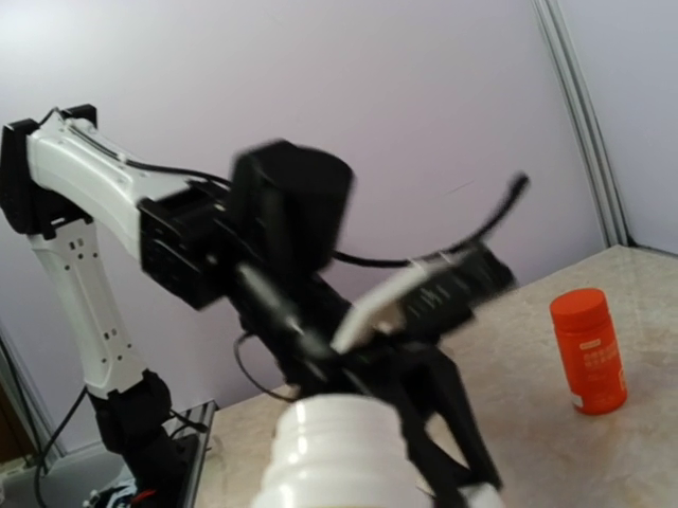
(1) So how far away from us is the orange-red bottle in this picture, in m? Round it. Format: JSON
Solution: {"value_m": 0.44}
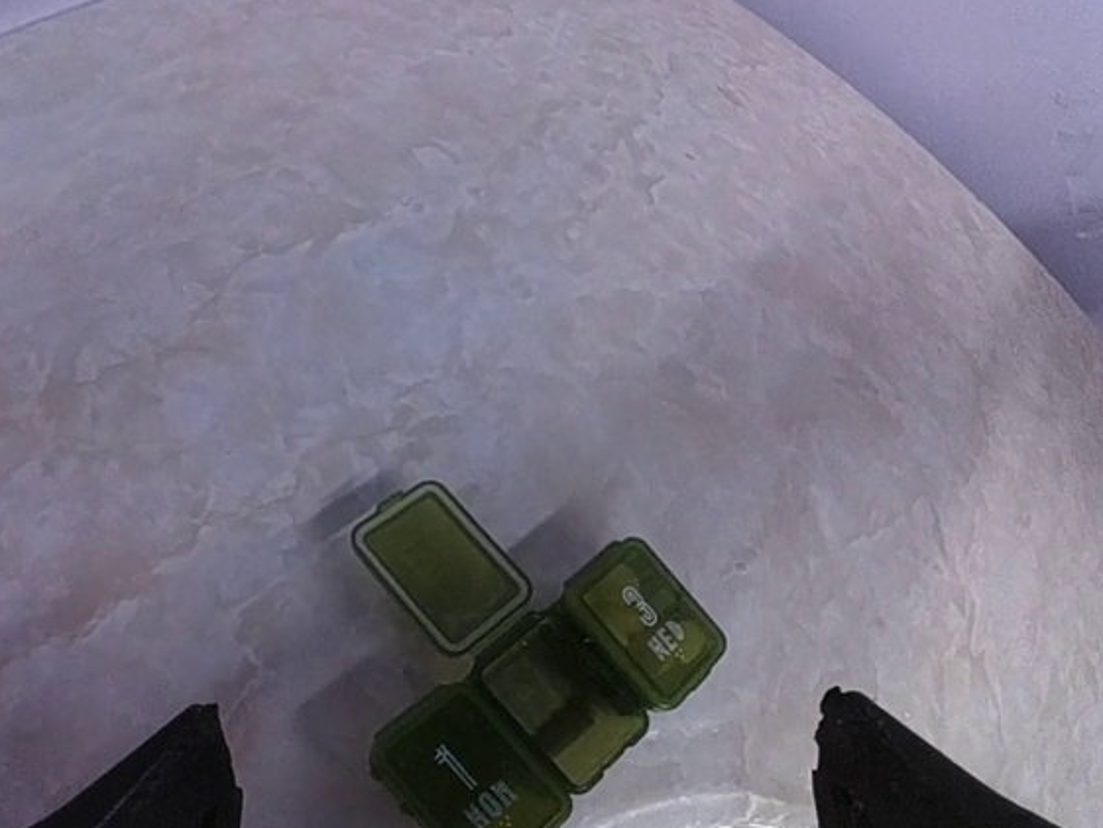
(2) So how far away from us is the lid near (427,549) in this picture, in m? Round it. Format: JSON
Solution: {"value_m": 0.17}
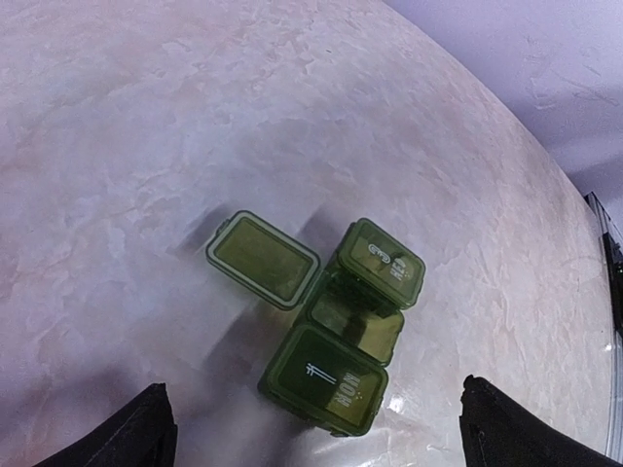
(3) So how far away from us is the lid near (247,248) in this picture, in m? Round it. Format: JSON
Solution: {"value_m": 0.13}
